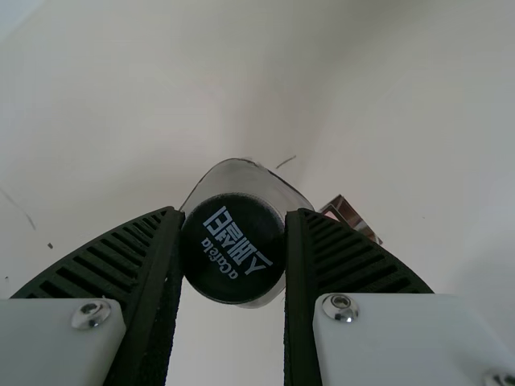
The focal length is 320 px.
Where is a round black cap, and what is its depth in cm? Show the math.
Location: (233, 256)
Opposite edges: (229, 194), (235, 303)
Size in the image = √((235 − 229)² + (303 − 194)²) = 109 px
Physical size ≈ 4.2 cm
Depth = focal length × physical size ÷ size in the image = 320 × 4.2 ÷ 109 = 12.3 cm
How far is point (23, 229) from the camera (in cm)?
32.7
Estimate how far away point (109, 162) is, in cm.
32.2
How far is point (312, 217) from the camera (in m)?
0.119
